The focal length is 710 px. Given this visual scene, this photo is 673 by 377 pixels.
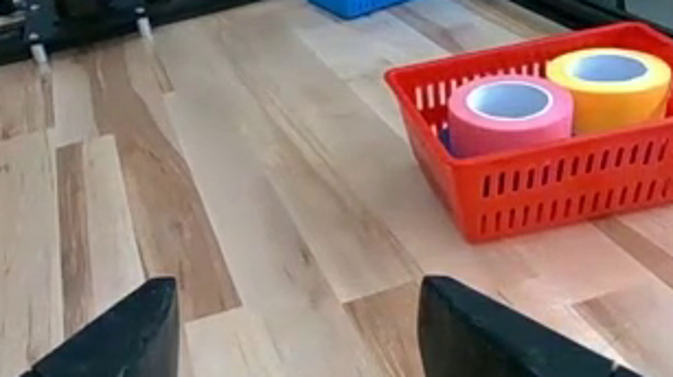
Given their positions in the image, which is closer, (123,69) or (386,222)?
(386,222)

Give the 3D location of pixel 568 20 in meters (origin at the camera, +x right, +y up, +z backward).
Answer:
(0.180, 0.133, -0.591)

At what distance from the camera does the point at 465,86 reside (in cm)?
39.2

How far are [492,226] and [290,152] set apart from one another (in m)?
0.153

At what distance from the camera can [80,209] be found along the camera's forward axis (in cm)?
43.4

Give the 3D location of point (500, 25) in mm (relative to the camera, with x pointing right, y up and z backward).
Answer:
(132, 135, -610)

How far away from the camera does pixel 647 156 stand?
358mm

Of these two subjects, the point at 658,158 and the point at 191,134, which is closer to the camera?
the point at 658,158

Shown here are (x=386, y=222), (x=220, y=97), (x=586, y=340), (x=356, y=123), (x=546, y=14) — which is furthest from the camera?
(x=546, y=14)

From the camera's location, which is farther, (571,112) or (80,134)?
(80,134)

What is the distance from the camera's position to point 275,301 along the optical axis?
0.344 m

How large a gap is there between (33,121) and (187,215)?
0.219 metres

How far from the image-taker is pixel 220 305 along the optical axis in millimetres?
346

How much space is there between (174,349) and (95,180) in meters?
0.390

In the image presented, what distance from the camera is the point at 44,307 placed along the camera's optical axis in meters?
0.356

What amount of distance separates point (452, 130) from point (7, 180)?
30.5cm

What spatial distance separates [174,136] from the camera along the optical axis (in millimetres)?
502

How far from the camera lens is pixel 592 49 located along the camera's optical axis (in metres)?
0.438

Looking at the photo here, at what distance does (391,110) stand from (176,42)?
10.47 inches

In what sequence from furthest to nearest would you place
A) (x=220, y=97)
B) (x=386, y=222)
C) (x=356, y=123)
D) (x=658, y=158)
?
(x=220, y=97) > (x=356, y=123) > (x=386, y=222) > (x=658, y=158)

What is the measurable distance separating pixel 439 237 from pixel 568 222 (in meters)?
0.064

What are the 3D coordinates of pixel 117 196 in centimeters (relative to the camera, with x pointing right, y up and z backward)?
(-14.1, -0.5, -44.3)

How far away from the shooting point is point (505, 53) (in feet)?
1.399
